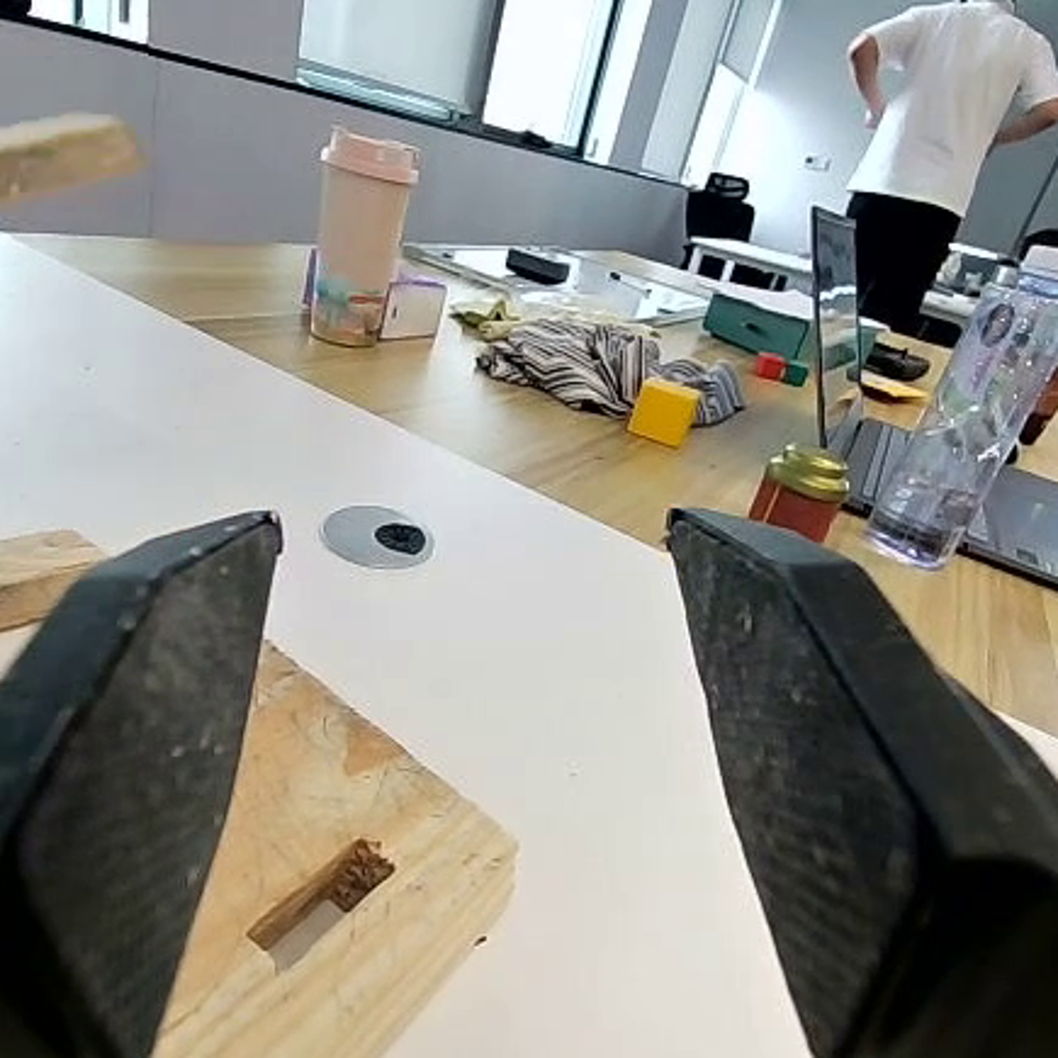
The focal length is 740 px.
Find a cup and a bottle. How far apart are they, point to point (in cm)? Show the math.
Cup: pixel (368, 173), depth ≈ 65.5 cm
Bottle: pixel (1022, 324), depth ≈ 48.4 cm
Offset in the image plane ≈ 48.4 cm
Depth offset = 65.5 - 48.4 = 17.1 cm
Total distance = √(offset in the image plane² + depth offset²) = √(48.4² + 17.1²) = 51.3 cm
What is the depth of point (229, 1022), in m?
0.14
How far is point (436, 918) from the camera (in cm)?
17.5
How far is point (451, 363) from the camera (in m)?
0.76
